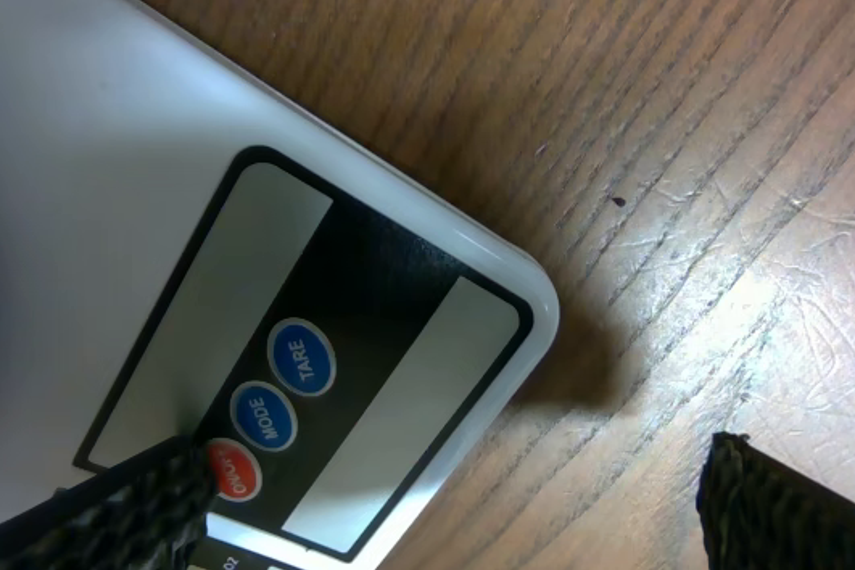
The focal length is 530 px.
[request] hmm, the white scale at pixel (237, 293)... left of my hand or right?
[reply] left
[request] As the gripper's camera sees it, which way, up or down, to aim at the white scale?
[reply] up
